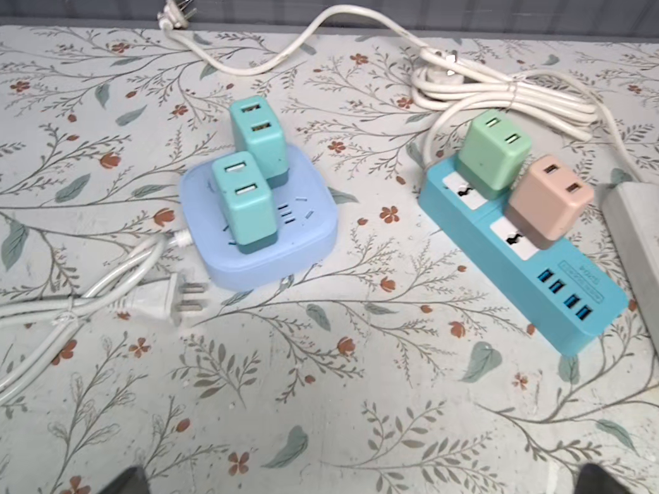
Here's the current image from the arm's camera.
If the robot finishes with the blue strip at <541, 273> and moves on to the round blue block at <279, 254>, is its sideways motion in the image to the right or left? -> left
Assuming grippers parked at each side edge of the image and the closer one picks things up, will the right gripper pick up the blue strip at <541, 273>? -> yes
